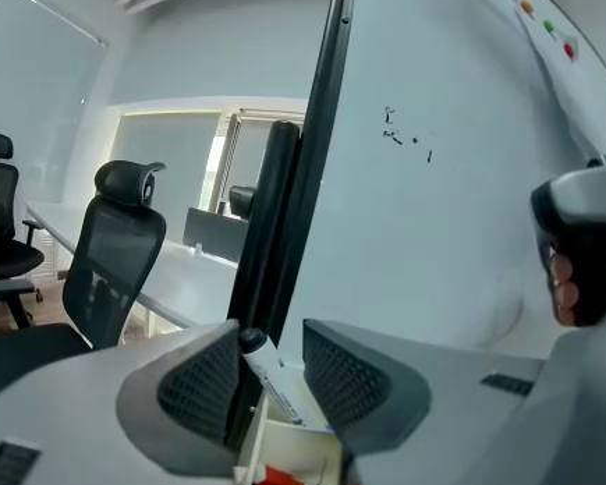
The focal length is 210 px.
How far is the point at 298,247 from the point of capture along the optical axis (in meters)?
0.139

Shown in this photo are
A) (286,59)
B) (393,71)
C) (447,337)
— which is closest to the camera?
(393,71)

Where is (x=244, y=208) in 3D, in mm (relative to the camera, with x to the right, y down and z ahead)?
(-38, -22, 130)

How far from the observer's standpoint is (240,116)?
1247 mm

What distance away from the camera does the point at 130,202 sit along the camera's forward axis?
49.1cm

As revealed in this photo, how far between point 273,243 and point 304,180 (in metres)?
0.045

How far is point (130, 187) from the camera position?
0.477 metres

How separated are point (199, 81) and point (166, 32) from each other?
0.883 m

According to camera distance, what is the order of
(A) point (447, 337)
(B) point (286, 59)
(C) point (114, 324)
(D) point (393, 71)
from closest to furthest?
(D) point (393, 71) < (A) point (447, 337) < (C) point (114, 324) < (B) point (286, 59)

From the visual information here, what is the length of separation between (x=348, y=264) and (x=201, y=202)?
140.5cm

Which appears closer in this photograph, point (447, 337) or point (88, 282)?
point (447, 337)

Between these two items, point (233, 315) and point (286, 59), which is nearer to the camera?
point (233, 315)

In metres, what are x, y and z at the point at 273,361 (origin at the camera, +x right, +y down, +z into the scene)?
(-0.013, 0.060, 0.099)

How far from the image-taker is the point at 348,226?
140 millimetres

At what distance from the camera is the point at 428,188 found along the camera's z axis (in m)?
0.141

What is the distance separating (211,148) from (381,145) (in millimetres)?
1448

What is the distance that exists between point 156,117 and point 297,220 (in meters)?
1.934

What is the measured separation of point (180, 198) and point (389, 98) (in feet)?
5.005

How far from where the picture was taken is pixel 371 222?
14.1cm

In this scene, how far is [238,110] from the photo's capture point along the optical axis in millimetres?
1218

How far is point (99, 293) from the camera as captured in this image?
20.10 inches

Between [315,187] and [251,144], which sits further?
[251,144]

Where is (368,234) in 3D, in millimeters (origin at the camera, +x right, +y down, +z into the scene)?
(44, -5, 142)
